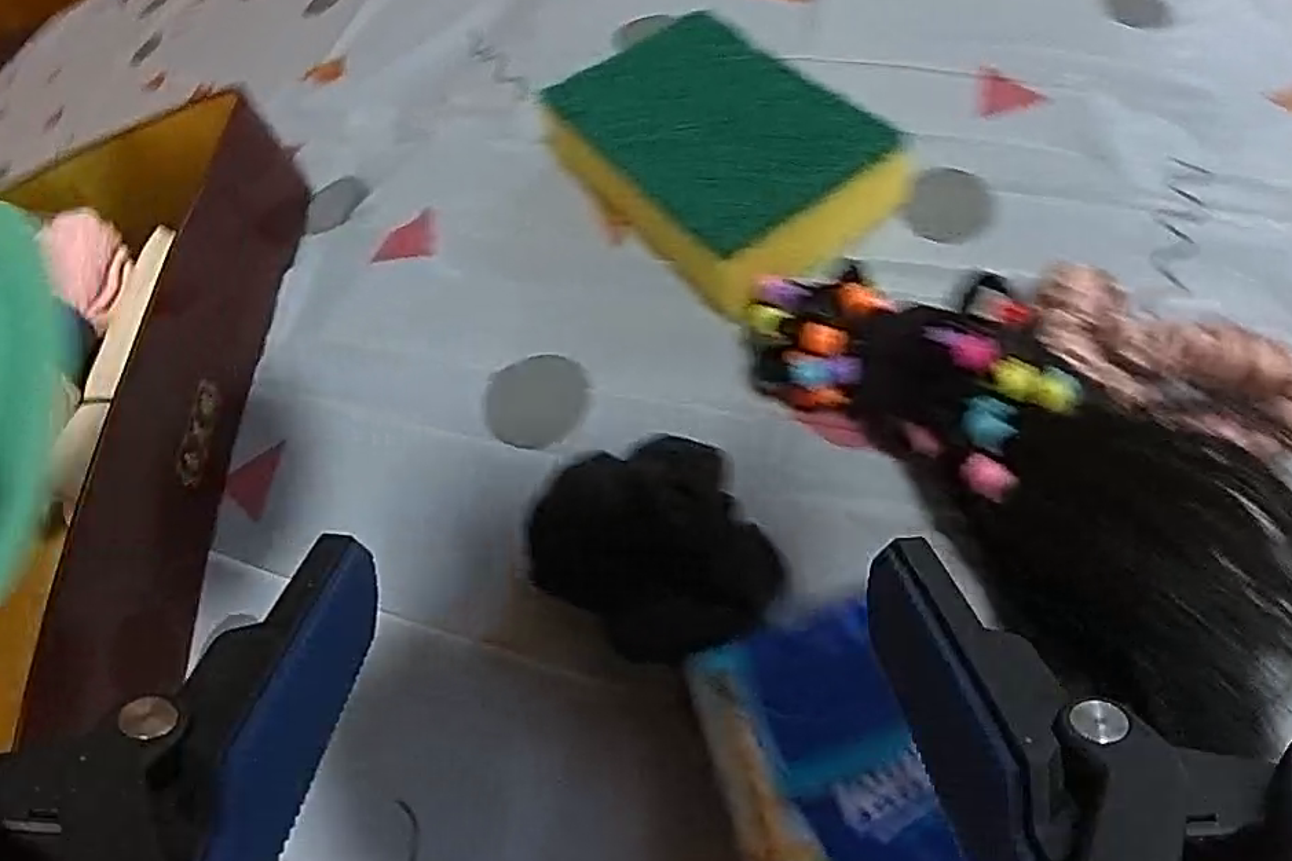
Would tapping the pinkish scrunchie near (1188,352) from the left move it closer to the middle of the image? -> No.
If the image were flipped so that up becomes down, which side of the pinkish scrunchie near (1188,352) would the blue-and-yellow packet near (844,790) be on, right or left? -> Left.
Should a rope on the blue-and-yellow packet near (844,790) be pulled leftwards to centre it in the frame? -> Yes.
